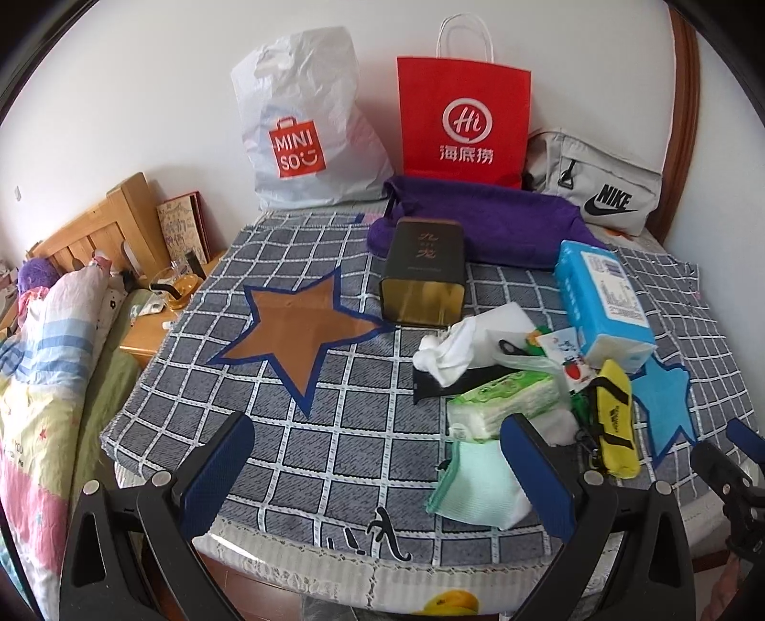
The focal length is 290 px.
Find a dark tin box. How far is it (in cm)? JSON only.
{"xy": [423, 270], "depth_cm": 26.4}
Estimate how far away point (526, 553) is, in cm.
15.0
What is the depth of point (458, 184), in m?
0.475
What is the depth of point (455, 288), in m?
0.257
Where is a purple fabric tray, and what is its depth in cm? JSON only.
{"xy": [483, 218], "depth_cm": 44.0}
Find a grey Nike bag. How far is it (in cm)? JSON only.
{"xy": [598, 191], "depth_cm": 40.0}
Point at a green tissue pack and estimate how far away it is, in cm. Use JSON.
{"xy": [507, 399], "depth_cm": 17.7}
